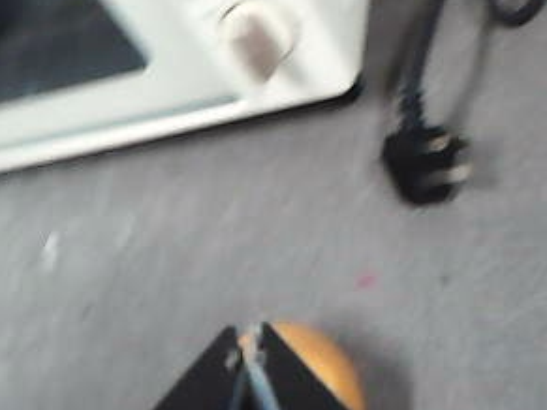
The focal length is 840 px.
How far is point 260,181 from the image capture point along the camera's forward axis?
1.527ft

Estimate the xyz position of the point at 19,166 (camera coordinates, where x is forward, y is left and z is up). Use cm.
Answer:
(57.9, 17.5, 2.7)

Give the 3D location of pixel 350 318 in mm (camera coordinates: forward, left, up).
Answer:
(385, -35, -51)

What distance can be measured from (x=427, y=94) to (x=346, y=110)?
46 mm

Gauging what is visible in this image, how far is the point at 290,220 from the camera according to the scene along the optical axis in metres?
0.437

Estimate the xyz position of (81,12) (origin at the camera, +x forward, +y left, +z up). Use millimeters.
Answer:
(423, 97, 97)

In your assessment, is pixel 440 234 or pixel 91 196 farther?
pixel 91 196

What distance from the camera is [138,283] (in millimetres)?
457

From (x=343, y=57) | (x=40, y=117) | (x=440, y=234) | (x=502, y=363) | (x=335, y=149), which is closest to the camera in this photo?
(x=502, y=363)

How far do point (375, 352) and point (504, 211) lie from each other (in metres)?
0.087

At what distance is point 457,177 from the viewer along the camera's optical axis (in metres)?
0.399

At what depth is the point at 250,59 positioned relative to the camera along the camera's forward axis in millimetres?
403

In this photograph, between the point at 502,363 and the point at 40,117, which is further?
the point at 40,117

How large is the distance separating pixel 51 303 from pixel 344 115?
0.196 meters

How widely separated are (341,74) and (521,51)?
0.097m

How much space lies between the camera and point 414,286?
380 millimetres

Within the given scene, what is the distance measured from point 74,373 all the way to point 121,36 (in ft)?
0.575

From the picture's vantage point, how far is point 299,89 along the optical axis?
17.29 inches

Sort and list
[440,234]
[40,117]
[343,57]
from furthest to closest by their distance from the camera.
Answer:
[40,117] > [343,57] > [440,234]

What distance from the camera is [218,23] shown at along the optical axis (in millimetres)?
410

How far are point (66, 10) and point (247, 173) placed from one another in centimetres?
13.1

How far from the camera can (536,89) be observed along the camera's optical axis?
0.422 meters

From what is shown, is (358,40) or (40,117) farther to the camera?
(40,117)
